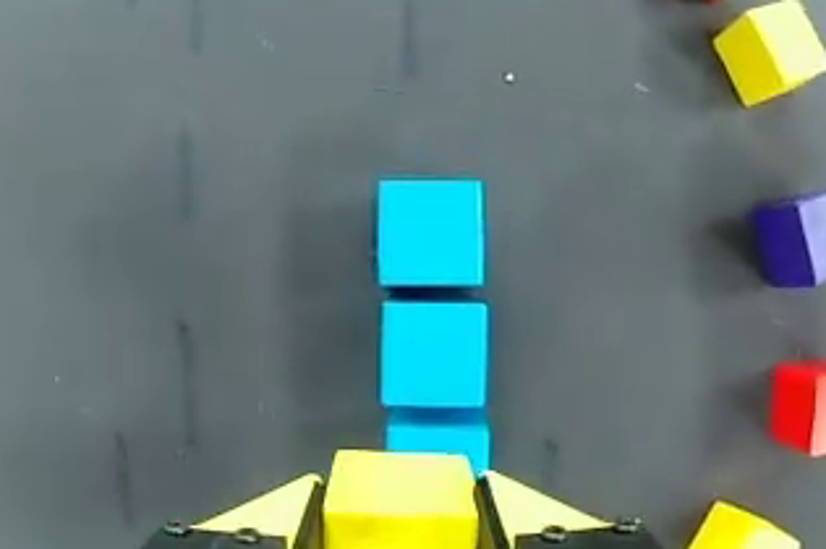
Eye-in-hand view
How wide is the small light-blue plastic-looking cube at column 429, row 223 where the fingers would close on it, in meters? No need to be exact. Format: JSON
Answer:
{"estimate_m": 0.03}
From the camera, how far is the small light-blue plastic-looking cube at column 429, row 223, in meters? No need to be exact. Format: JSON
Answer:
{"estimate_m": 0.16}
